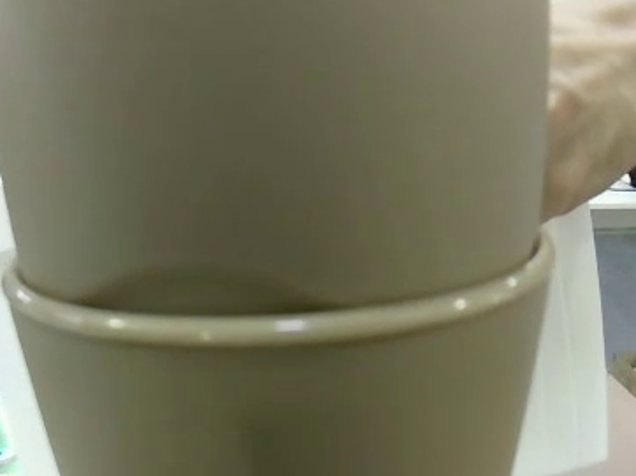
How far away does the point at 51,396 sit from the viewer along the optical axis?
68 mm

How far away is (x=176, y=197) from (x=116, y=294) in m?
0.012

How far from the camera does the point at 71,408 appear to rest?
0.216 feet

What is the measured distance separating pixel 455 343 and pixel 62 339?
0.041 meters

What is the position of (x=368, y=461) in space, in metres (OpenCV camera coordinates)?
(0.006, 0.023, 0.063)

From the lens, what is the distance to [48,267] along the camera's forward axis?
6.3cm

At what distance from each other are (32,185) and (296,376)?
3.3cm

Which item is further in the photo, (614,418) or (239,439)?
(614,418)

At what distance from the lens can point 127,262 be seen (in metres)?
0.058

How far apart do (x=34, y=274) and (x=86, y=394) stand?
1.5cm

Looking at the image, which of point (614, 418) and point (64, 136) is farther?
point (614, 418)

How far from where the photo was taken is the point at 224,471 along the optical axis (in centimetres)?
6.2

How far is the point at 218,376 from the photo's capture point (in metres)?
0.058

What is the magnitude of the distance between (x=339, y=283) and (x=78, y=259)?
1.04 inches

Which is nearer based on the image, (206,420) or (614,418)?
(206,420)

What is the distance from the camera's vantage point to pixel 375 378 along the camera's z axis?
60mm

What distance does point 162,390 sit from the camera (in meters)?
0.059

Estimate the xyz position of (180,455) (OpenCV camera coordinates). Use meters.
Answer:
(-0.014, 0.023, 0.062)

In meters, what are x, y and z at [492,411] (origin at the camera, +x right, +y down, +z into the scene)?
(0.021, 0.020, 0.071)

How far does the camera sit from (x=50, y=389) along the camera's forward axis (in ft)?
0.221

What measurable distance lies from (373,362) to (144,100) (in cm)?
3.2
